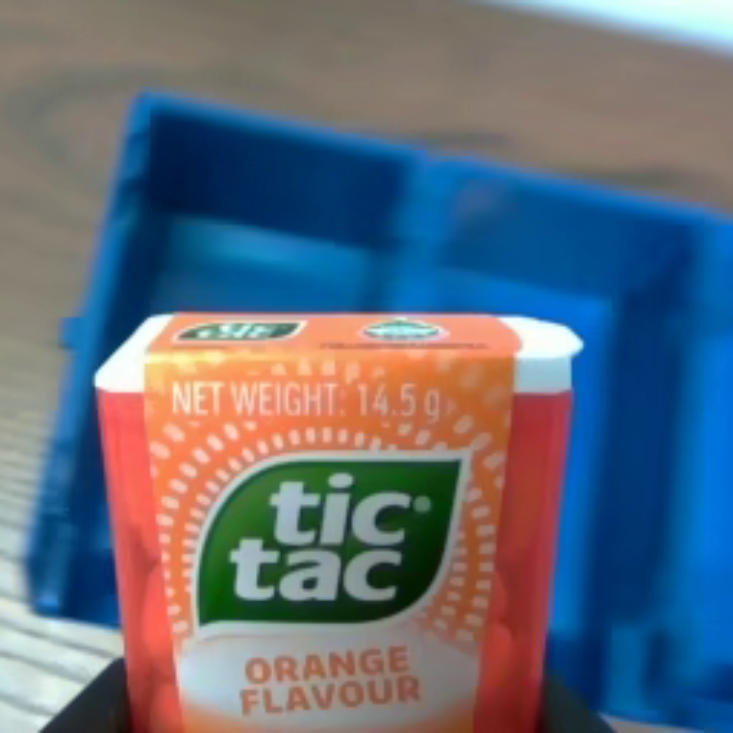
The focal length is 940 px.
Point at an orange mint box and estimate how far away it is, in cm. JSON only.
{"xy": [339, 442], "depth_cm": 7.3}
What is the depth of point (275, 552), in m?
0.075
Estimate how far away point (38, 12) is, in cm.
39.4
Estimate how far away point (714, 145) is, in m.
0.413
